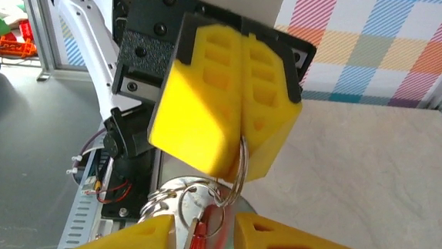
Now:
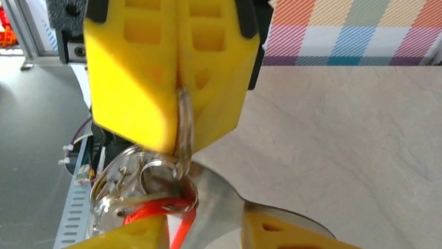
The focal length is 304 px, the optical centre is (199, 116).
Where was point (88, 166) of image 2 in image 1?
[94, 177]
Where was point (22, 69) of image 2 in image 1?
[38, 80]
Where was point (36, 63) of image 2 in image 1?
[52, 75]
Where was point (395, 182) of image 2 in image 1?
[390, 218]
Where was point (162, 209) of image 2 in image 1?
moved
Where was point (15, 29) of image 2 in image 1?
[37, 42]
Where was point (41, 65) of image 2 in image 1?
[57, 78]
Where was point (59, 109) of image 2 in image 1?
[71, 121]
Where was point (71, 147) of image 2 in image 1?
[79, 158]
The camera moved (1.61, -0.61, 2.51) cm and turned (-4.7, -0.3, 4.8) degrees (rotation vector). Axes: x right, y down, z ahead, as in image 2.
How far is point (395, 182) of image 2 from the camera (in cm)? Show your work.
Same point in image 1: (390, 218)
Lens distortion: small
Corrected for the turn = (390, 218) rotated by (4.7, 0.3, -4.8) degrees = (395, 175)
Parallax in y = 175 − 182 = -7 px, too small to triangulate
Estimated depth ≈ 50.8 cm
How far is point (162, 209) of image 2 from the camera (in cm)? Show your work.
Same point in image 1: it moved, so can't triangulate
Estimated depth ≈ 9.0 cm
